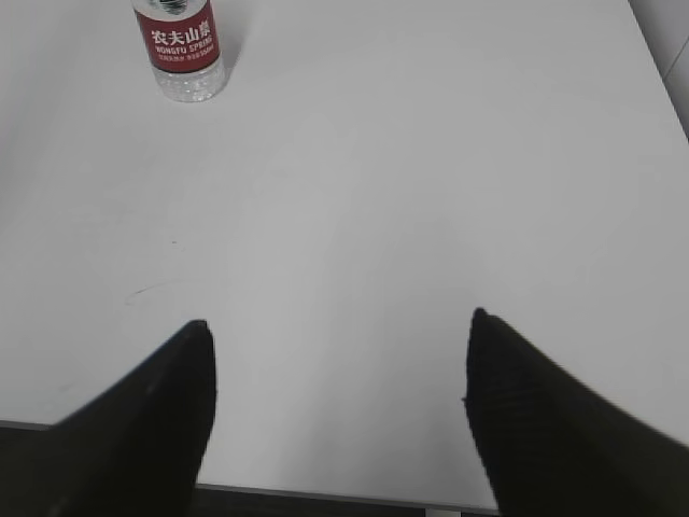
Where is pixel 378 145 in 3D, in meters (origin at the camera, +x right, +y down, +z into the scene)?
(0.028, -0.082, 0.467)

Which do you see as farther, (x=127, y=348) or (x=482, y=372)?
(x=127, y=348)

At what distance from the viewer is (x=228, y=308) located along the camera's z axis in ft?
1.218

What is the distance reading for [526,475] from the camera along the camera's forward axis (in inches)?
3.57

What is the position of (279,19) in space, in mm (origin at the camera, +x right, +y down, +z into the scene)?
(-74, -238, 578)

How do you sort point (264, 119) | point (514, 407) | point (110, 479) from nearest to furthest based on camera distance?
point (110, 479) < point (514, 407) < point (264, 119)

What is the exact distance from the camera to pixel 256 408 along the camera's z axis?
0.332 metres

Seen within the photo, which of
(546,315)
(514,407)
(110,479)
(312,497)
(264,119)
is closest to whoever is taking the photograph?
(110,479)

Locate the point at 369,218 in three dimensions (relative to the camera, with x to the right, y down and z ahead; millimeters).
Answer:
(18, -16, 420)

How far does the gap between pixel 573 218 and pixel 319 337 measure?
0.739 ft

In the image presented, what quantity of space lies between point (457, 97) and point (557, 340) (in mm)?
253

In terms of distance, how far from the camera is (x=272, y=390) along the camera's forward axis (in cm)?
33.8

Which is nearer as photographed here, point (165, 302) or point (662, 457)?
point (662, 457)

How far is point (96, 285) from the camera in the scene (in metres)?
0.380

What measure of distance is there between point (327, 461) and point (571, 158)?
0.323 meters

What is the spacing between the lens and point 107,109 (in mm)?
489

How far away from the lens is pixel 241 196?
431 mm

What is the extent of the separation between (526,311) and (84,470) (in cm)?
34.7

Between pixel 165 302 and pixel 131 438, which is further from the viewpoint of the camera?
pixel 165 302

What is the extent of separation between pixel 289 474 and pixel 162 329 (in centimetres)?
13.0

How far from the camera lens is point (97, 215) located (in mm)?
416

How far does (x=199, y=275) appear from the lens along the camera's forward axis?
0.387 m

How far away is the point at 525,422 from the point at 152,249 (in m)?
0.355
